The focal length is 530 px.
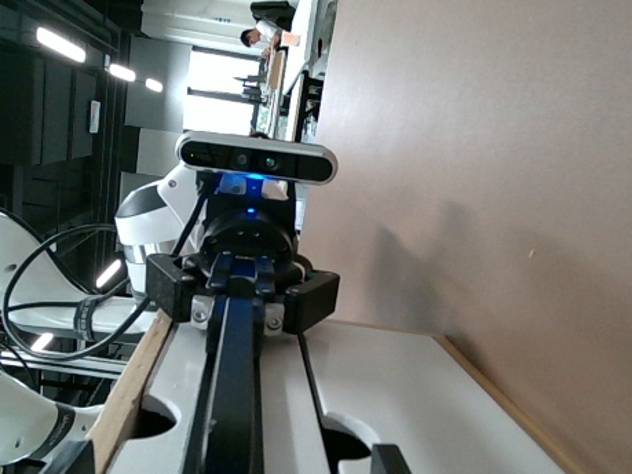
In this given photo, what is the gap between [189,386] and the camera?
238 mm

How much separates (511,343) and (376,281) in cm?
30.1

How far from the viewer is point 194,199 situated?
447mm

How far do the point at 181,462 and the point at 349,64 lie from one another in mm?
966

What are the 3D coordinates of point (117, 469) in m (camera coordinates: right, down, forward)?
(-0.066, 0.078, 0.169)

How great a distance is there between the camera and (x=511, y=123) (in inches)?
14.07

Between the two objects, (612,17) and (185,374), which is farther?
(612,17)

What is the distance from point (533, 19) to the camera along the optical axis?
353 millimetres

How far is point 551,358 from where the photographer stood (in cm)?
27.3

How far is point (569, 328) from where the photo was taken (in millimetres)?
263

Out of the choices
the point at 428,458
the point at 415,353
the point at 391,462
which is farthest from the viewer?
the point at 415,353

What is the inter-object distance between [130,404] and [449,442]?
0.447 ft

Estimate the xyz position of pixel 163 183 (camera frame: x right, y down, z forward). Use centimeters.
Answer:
(-12.8, -4.4, 44.0)

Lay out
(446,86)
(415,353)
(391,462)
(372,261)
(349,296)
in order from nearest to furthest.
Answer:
(391,462) < (415,353) < (446,86) < (372,261) < (349,296)

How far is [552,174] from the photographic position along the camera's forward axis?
0.301 m

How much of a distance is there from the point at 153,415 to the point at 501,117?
0.951 feet

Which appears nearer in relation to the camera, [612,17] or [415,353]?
[612,17]

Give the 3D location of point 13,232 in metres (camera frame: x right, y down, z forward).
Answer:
(-0.341, -0.006, 0.573)

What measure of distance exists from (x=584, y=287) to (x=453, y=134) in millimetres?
224

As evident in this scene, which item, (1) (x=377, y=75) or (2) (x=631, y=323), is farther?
(1) (x=377, y=75)

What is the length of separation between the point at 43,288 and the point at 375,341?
403 millimetres

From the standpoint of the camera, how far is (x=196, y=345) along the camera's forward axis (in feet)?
0.939

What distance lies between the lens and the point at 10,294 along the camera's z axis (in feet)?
1.723
